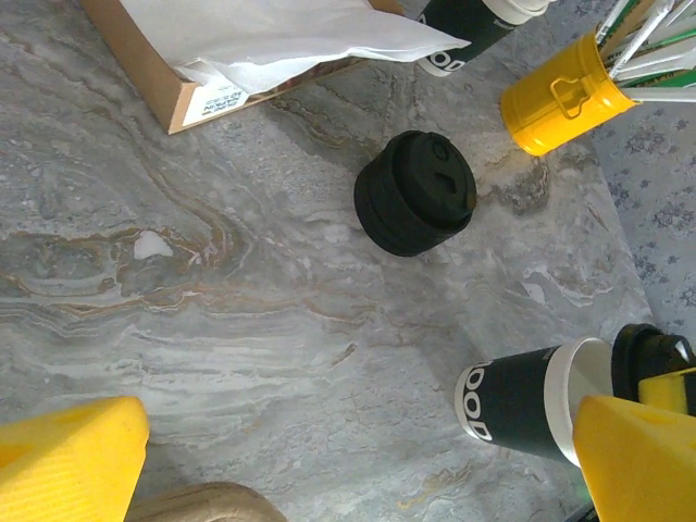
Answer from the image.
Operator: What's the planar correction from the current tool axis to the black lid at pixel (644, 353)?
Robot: It's 16.6 centimeters to the right and 8.2 centimeters down in the gripper's frame.
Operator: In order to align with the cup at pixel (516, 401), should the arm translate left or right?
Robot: Right for the cup at pixel (516, 401).
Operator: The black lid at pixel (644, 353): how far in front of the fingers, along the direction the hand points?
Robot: Approx. 13.1 centimeters.
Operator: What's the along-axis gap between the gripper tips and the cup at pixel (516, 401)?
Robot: 15.4 centimeters or so.
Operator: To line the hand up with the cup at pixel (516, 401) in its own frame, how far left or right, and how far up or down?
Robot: To line the gripper up with the cup at pixel (516, 401) in its own frame, it should move 10.9 centimeters to the right and 14.1 centimeters down.
